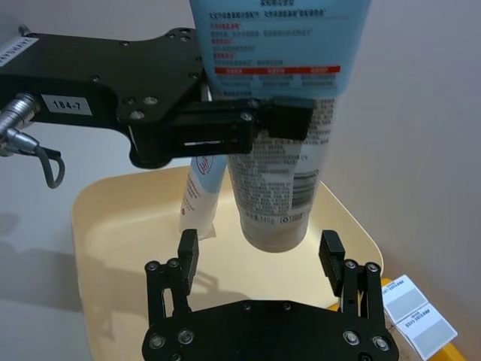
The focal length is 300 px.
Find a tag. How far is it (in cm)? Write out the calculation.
Position in the image: (66, 104)
Endpoints: (45, 103), (89, 106)
Apparent span = √((89 − 45)² + (106 − 103)²) = 44 px
Real span ≈ 2.0 cm
Distance = focal length × real span / apparent span = 300 × 2.0 / 44 = 13.6 cm
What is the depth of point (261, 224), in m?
0.185
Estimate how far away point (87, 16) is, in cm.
57.3
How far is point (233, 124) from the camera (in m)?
0.116
